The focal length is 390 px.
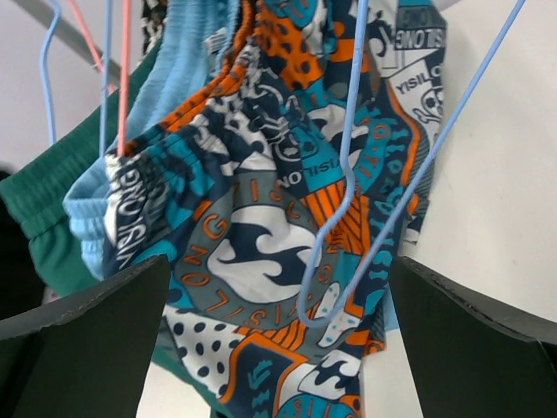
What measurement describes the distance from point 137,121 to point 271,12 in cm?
14.7

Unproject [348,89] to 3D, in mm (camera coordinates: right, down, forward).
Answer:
(74, -128, 417)

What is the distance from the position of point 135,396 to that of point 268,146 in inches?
9.10

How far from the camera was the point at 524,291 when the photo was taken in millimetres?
409

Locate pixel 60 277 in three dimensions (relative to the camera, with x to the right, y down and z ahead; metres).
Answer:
(-0.167, 0.052, 0.291)

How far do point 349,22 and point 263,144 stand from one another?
188 mm

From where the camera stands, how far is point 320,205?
1.200 ft

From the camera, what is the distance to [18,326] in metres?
0.075

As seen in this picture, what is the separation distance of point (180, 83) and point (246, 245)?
0.149m

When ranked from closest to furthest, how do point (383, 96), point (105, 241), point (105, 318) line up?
point (105, 318) → point (105, 241) → point (383, 96)

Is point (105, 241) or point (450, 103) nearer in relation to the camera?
point (105, 241)

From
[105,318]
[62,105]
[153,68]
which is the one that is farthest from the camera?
[62,105]

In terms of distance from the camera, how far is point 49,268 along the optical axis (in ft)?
0.941

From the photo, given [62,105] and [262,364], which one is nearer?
[262,364]

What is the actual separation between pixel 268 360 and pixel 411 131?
0.317m

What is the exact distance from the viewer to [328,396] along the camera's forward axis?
1.335 feet

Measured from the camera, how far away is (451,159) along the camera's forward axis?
0.531 m

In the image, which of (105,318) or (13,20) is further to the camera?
(13,20)

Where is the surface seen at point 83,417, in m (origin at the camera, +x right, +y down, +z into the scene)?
(-0.046, 0.049, 0.088)

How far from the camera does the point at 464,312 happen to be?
0.096 m

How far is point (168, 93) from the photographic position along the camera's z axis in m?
0.324

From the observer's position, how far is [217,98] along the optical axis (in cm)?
28.2

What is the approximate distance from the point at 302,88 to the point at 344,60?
7.4 cm
